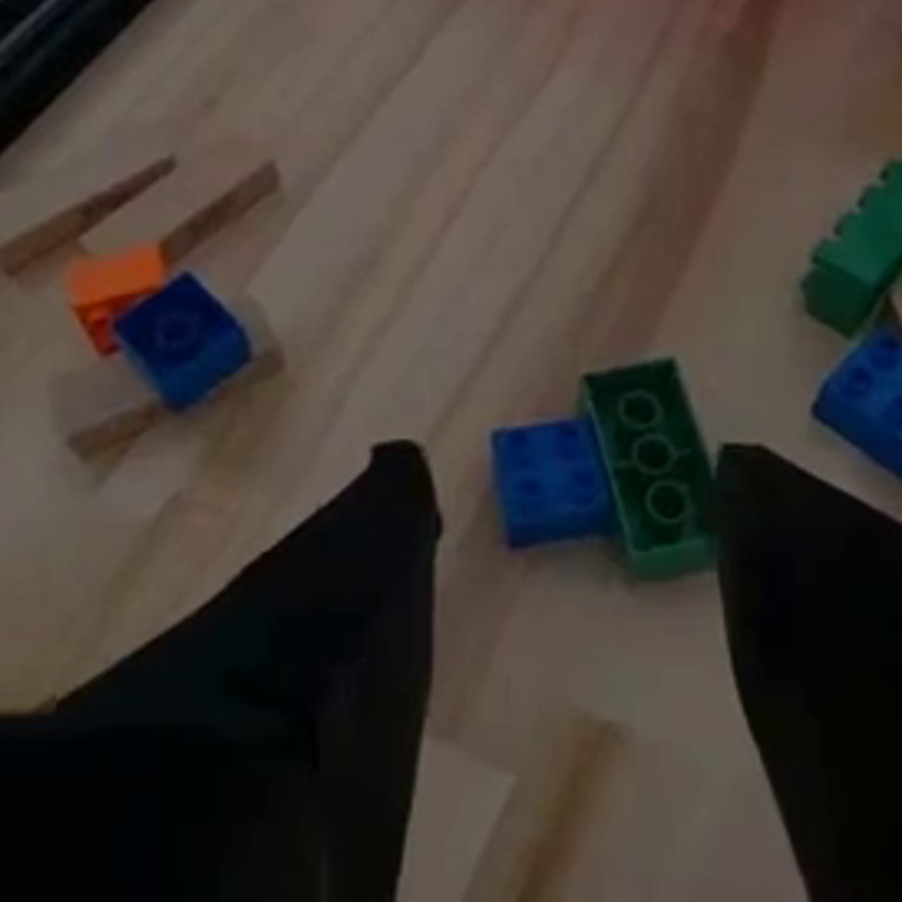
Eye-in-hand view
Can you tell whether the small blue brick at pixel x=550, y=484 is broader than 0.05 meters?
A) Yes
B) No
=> B
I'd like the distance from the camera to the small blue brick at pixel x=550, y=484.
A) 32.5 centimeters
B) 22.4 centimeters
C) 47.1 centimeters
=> A
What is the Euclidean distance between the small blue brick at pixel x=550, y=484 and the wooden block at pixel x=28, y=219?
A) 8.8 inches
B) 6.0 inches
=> A
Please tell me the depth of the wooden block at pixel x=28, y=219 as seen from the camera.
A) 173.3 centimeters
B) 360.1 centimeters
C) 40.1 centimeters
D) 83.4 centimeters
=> C
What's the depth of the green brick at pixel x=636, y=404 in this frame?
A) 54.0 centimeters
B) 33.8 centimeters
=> B
